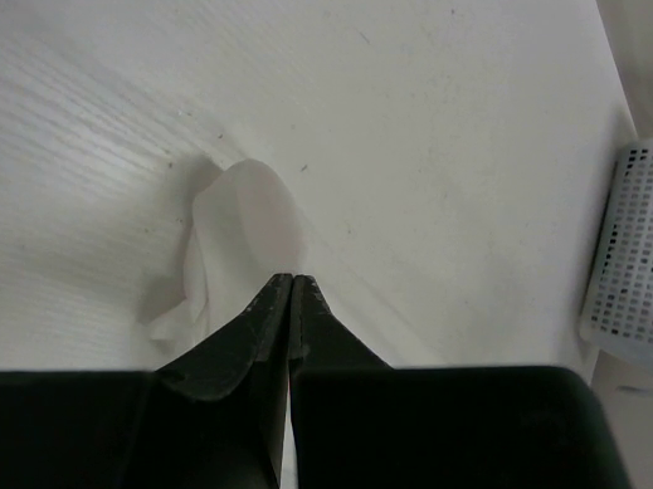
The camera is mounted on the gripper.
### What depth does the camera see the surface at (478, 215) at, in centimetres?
41.5 centimetres.

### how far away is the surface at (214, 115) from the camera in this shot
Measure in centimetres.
21.8 centimetres.

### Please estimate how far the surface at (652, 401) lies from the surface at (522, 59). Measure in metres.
0.617 metres.

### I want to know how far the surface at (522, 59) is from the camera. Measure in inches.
16.8 inches.

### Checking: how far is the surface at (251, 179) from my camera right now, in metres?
0.231 metres.

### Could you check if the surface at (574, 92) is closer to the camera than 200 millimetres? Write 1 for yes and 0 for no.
0

